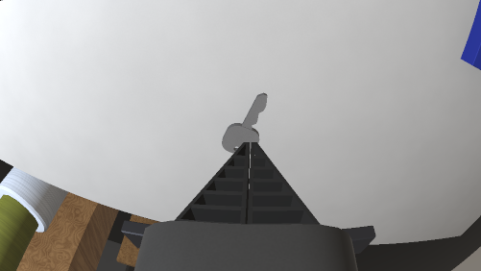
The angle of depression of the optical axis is 55°.
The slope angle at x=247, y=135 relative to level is 1°.
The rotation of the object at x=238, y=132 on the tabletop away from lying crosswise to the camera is 66°.
